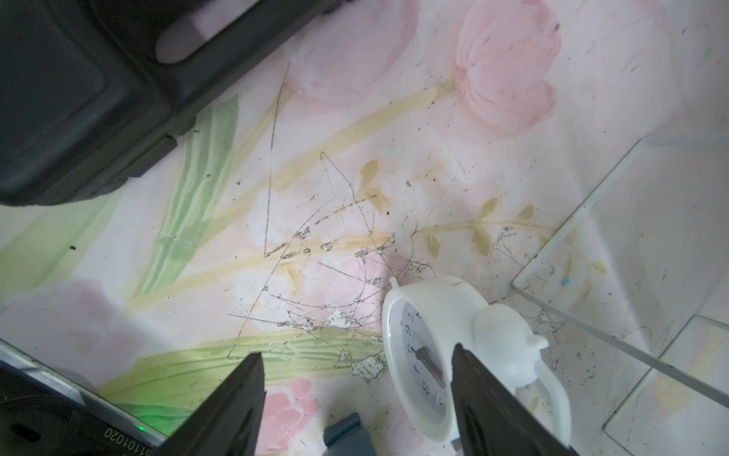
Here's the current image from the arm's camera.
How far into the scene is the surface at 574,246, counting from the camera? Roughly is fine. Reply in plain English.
Along the camera's viewing axis, the surface at 574,246 is 26 cm out.

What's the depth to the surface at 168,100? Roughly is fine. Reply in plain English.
Looking through the camera, the surface at 168,100 is about 11 cm away.

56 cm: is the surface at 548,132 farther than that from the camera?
no

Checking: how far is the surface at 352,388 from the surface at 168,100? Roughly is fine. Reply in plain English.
The actual distance between the surface at 352,388 and the surface at 168,100 is close to 22 cm.

